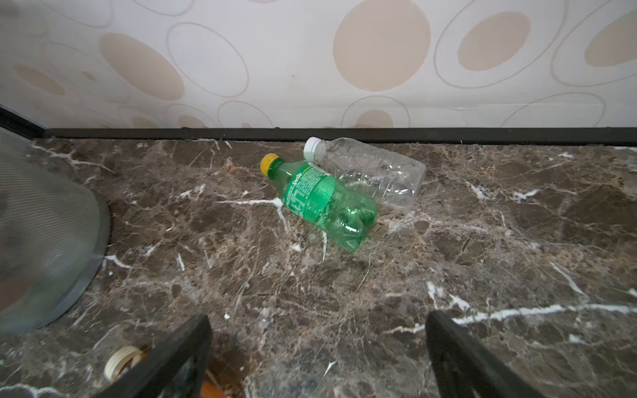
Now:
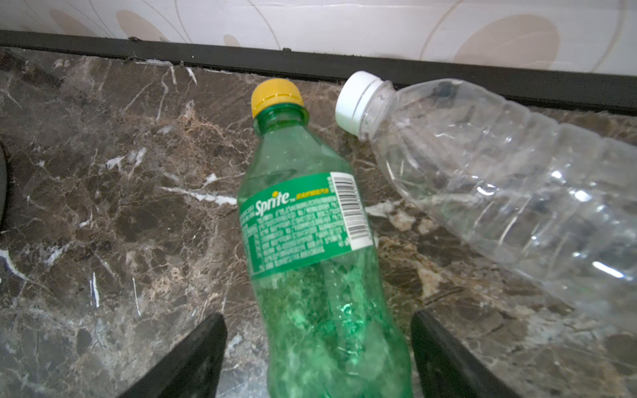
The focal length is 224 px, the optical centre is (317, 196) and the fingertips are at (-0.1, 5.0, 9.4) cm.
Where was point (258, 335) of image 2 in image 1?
[278, 259]
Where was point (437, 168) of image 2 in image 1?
[345, 171]
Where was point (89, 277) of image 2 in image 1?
[175, 256]
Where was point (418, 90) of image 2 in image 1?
[333, 142]
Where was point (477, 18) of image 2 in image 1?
[358, 112]
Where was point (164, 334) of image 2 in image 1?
[226, 273]
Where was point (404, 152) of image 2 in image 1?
[335, 168]
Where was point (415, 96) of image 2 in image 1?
[332, 145]
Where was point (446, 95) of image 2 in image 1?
[341, 143]
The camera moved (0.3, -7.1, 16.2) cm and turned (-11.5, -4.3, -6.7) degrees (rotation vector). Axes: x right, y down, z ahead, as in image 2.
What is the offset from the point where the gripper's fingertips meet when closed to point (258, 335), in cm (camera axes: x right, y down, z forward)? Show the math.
Same point in image 1: (278, 259)
Lens distortion: small
Without the rotation = (278, 259) rotated by (11.5, 4.3, 6.7) degrees = (292, 208)
Disparity in y = 208 - 335 = -127 px
Pixels from centre = 208 - 196 = 12 px
Depth = (focal length × move down - pixels from centre × move ahead) / disparity = (224 × (-7.1) - 12 × 16.2) / (-127) = (-1590.4 - 194.4) / (-127) = -1784.8 / (-127) = 14.1 cm
Right of the camera ≈ -3.7 cm
Down from the camera ≈ 8.3 cm
From the fingertips = (right, down, depth) - fingertips = (-3.7, 8.3, 14.1) - (-0.1, 5.0, 9.4) = (-3.6, 3.3, 4.7) cm
Between the fingers? no
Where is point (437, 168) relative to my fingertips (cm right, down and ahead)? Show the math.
Same point in image 1: (345, 171)
Lens distortion: small
Without the rotation = (345, 171) rotated by (11.5, 4.3, 6.7) degrees = (369, 128)
Disparity in x = 369 - 437 = -68 px
Pixels from centre = 369 - 317 = 52 px
Depth = (focal length × move right - pixels from centre × move ahead) / disparity = (224 × 0.3 - 52 × 16.2) / (-68) = (67.2 - 842.4) / (-68) = -775.2 / (-68) = 11.4 cm
Right of the camera = (x - centre x) × depth / focal length = (437 - 317) × 11.4 / 224 = 6.1 cm
Down from the camera = (y - centre y) × depth / focal length = (168 - 196) × 11.4 / 224 = -1.4 cm
From the fingertips = (right, down, depth) - fingertips = (6.1, -1.4, 11.4) - (-0.1, 5.0, 9.4) = (6.2, -6.4, 2.0) cm
Between the fingers? no
